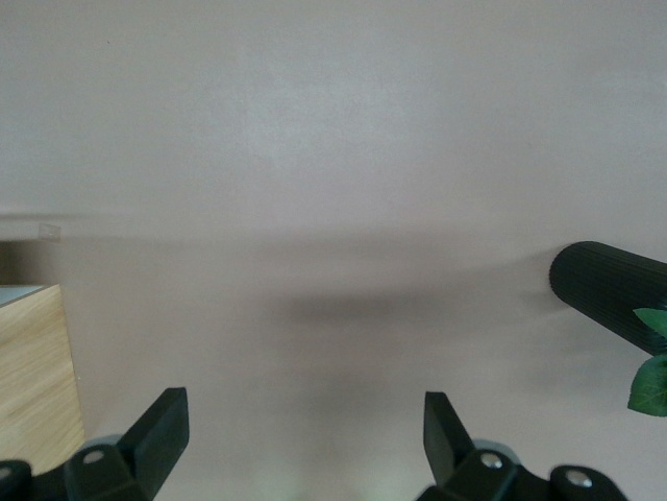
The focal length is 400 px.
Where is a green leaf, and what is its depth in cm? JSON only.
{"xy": [649, 385], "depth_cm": 34.4}
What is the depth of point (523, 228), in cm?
55.1
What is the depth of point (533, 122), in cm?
52.3
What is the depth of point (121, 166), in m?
0.530
